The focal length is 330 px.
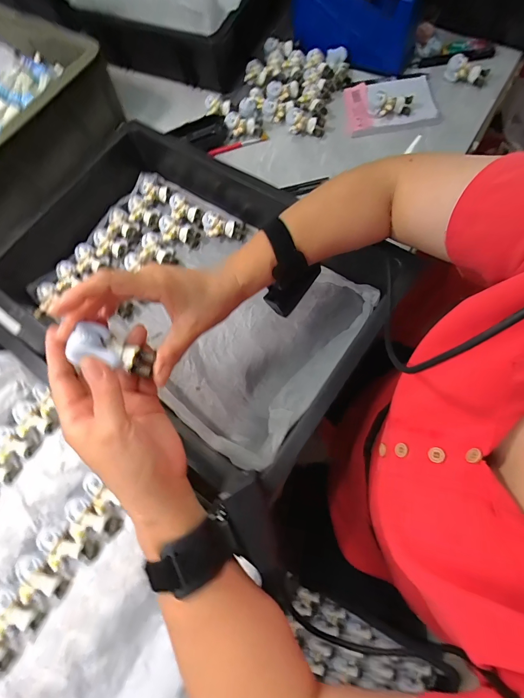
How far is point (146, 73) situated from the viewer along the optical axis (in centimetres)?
58.6

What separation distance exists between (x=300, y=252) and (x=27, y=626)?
46.0 cm

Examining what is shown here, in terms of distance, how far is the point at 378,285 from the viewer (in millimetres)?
407

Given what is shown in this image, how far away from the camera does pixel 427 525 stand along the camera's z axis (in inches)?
8.91

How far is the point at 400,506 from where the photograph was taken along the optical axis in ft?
0.819

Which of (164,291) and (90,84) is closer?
(164,291)

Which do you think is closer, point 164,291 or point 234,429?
point 164,291

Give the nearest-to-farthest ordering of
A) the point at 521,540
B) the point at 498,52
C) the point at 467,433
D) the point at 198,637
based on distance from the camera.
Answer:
the point at 521,540 < the point at 198,637 < the point at 467,433 < the point at 498,52

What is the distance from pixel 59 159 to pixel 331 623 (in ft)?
3.381

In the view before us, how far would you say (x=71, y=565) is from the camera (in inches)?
13.90

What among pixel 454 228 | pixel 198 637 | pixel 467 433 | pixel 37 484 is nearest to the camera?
pixel 198 637

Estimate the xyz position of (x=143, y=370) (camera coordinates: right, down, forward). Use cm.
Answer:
(-9.1, 1.6, 25.2)

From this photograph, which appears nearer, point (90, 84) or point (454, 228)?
point (454, 228)

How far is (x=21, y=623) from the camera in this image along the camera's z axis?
0.322 m

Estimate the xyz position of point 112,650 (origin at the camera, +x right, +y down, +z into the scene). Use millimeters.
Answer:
(-140, 283, 305)

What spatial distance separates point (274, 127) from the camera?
52.9cm

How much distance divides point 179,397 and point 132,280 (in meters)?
0.195

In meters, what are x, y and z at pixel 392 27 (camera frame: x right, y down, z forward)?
(0.184, -0.453, 0.461)

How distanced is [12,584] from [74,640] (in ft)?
0.302

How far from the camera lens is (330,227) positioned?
1.038ft

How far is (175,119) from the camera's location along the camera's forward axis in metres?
0.562

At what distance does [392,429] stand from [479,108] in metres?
0.527

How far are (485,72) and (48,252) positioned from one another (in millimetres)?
681
